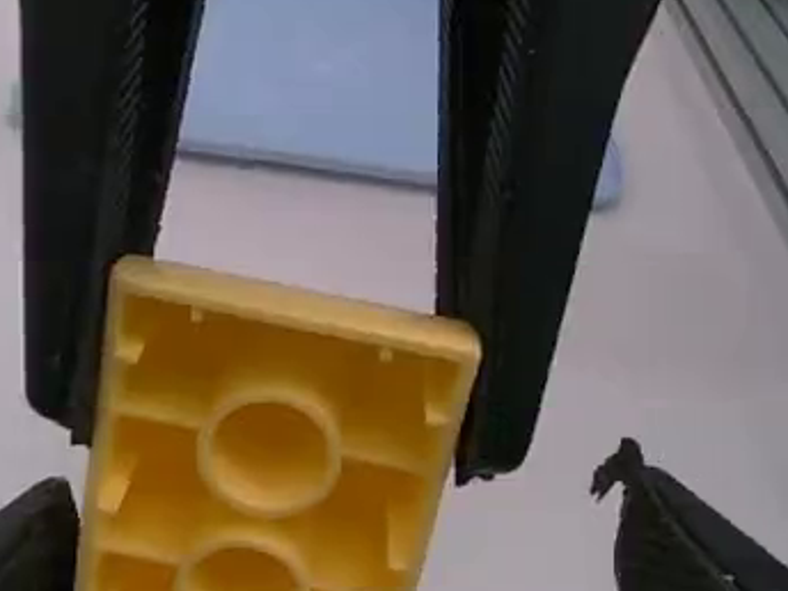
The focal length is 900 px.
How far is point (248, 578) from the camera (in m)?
0.08
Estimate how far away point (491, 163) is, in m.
0.08
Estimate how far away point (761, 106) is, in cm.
64.2
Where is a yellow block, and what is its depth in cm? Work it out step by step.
Pixel: (278, 422)
Opposite edges: (88, 476), (429, 536)
Apparent size = sqrt((429 - 88)**2 + (536 - 476)**2) = 346 px
Real size ~ 3.0 cm
Depth = focal length * real size / apparent size = 900 * 3.0 / 346 = 7.8 cm
